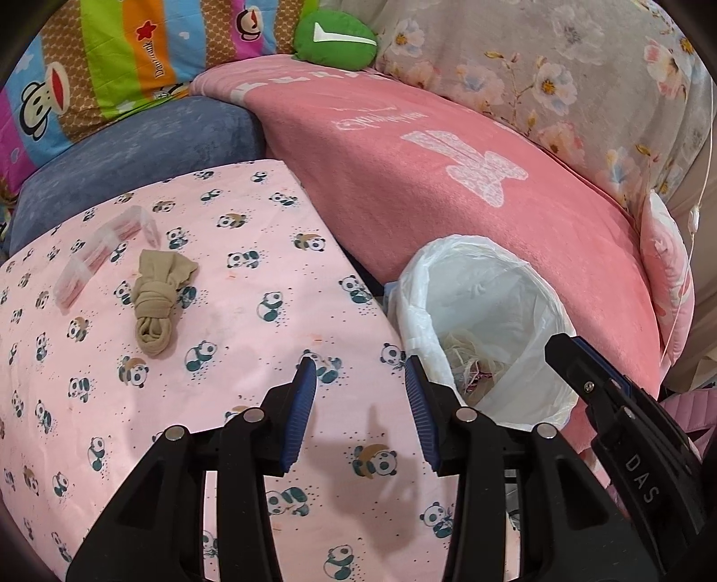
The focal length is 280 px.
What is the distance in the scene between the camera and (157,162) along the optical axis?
1.428 ft

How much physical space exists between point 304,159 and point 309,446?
518mm

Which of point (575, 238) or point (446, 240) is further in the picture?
point (575, 238)

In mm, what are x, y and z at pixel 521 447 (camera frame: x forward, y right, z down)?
(65, 51, 49)

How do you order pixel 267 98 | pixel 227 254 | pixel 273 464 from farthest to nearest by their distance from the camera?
pixel 267 98 > pixel 227 254 > pixel 273 464

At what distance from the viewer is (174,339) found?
204 mm

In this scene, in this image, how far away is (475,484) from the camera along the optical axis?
5.0 cm

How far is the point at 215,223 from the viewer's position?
0.959ft

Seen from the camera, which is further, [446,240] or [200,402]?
[446,240]

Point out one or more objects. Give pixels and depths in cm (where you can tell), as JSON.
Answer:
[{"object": "clear plastic wrapper", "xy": [102, 251]}, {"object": "green pillow", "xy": [335, 40]}, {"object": "white bag", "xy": [485, 286], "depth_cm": 38.0}, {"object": "panda-print table", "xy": [250, 278], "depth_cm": 25.8}, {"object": "blue cushion", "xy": [134, 152]}, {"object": "pink pillow", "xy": [667, 278]}]

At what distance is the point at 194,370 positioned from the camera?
0.193m

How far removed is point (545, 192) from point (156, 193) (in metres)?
0.721

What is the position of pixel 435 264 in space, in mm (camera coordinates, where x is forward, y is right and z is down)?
(307, 88, -30)

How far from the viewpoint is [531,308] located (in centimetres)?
34.6

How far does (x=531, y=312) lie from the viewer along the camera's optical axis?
34.6 centimetres

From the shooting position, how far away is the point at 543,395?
27.7 centimetres

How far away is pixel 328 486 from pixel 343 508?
0.021m

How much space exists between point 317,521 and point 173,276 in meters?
0.235
